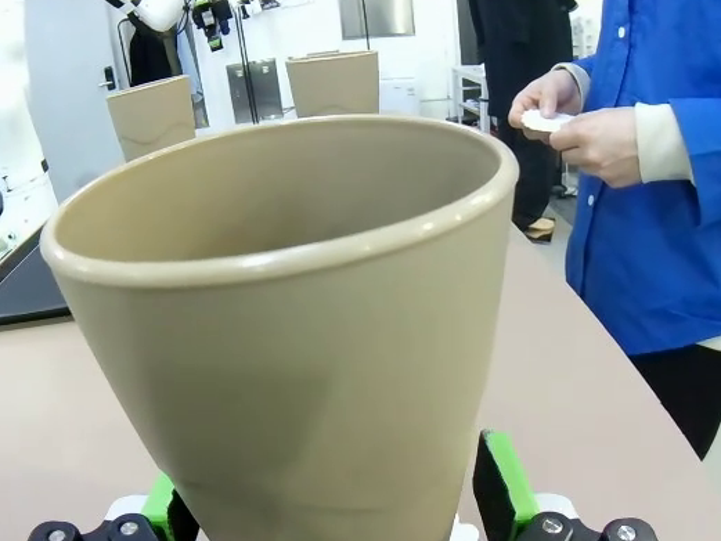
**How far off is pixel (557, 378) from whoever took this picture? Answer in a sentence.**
Pixel (557, 378) is at a depth of 26.0 centimeters.

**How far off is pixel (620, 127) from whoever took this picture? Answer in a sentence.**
Pixel (620, 127) is at a depth of 42.1 centimeters.

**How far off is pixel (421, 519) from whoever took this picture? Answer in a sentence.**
Pixel (421, 519) is at a depth of 8.7 centimeters.

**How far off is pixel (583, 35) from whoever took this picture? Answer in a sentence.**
Pixel (583, 35) is at a depth of 272.2 centimeters.

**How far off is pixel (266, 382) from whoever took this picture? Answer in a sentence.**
Pixel (266, 382) is at a depth of 6.0 centimeters.

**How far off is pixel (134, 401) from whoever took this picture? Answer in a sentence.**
Pixel (134, 401) is at a depth of 7.0 centimeters.

